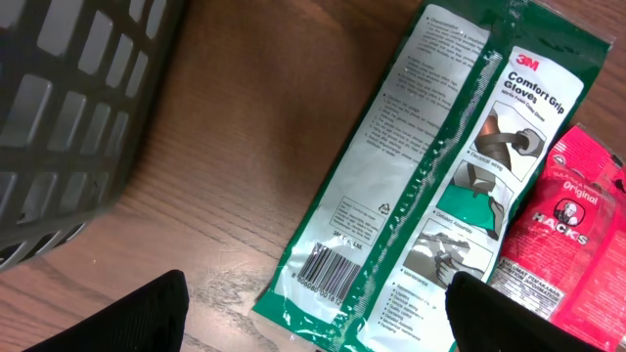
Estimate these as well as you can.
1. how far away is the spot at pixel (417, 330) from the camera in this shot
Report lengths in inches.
9 inches.
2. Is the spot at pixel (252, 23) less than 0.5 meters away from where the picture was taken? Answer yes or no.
Yes.
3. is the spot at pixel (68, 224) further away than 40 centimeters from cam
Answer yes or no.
No.
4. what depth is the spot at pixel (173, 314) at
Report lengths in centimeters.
9 centimeters.
